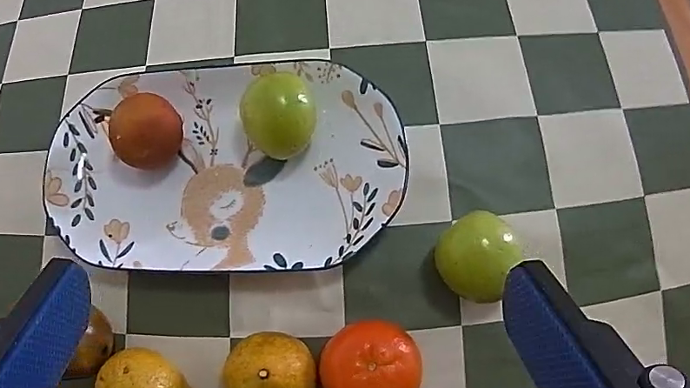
(1) To make space for a caption beside the dark orange fruit @ <144, 131>, away from the green apple, should the image be padded on the right or left edge?
Solution: left
(2) After the green apple and the dark orange fruit @ <144, 131> trade places, the green apple ends up on which side of where it started in the image, right or left?
Solution: left
(3) If a short strip of tape had to go all the way around its width, which is it more likely to reach around, the green apple or the oval patterned plate @ <160, 230>?
Solution: the green apple
